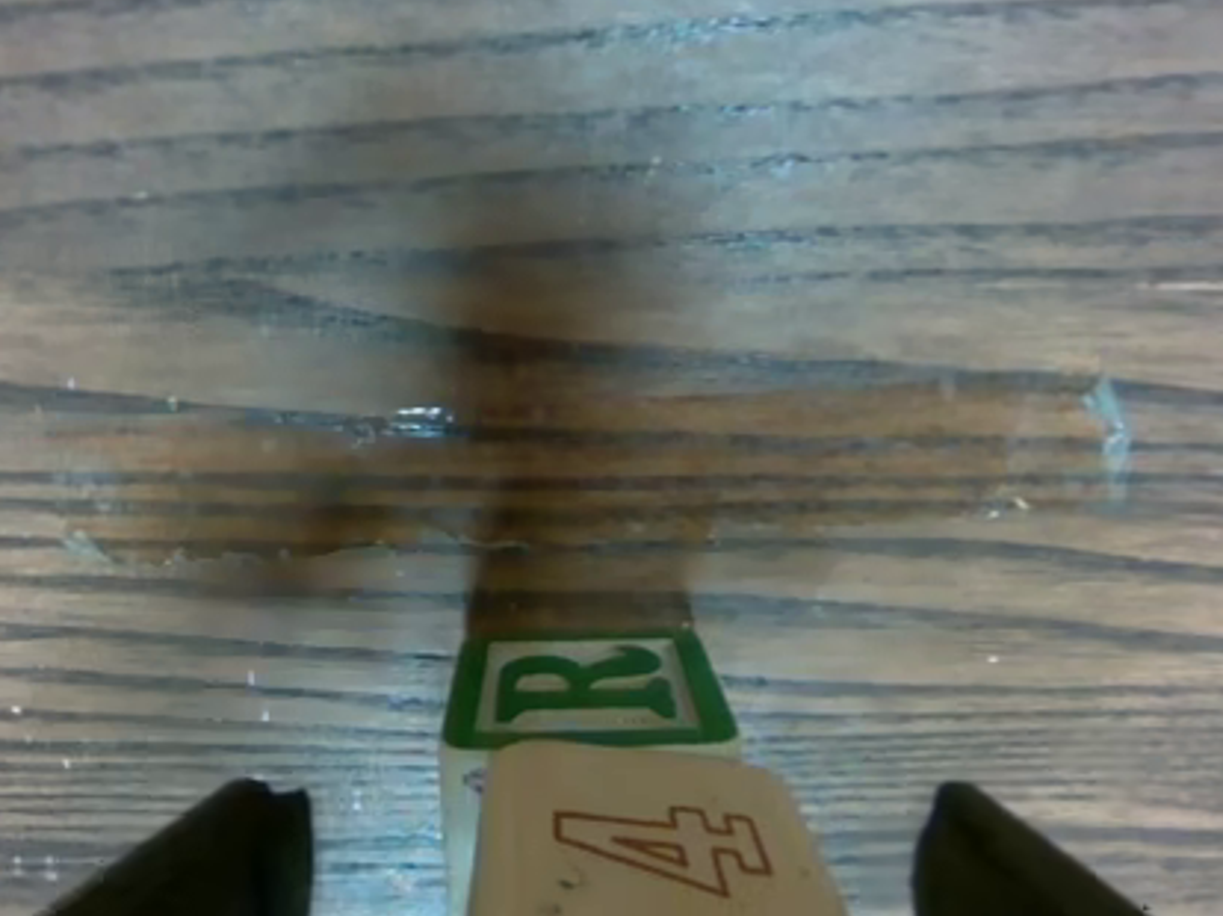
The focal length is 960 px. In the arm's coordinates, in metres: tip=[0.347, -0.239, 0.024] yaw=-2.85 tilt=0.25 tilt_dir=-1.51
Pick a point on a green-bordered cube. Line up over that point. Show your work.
Green-bordered cube: pixel (618, 689)
Going straight down, the gripper lands at: (561, 708)
Offset right in the picture ~ 0.005 m
Offset up in the picture ~ 0.011 m
Picture right, in the arm's axes = (cos(yaw), sin(yaw)) = (cos(-2.85), sin(-2.85)) = (-0.958, -0.287)
Picture up, in the arm's axes = (-sin(yaw), cos(yaw)) = (0.287, -0.958)
Move = offset right * picture right + offset up * picture up = 0.005 * (-0.958, -0.287) + 0.011 * (0.287, -0.958) = (-0.002, -0.012) m
Goal = tip + move = (0.347, -0.239) + (-0.002, -0.012) = (0.345, -0.251) m
Length of the move = sqrt((-0.002)**2 + (-0.012)**2) = 0.012 m
Lined up before the move (within 0.02 m)? 0.012 < 0.02, so yes
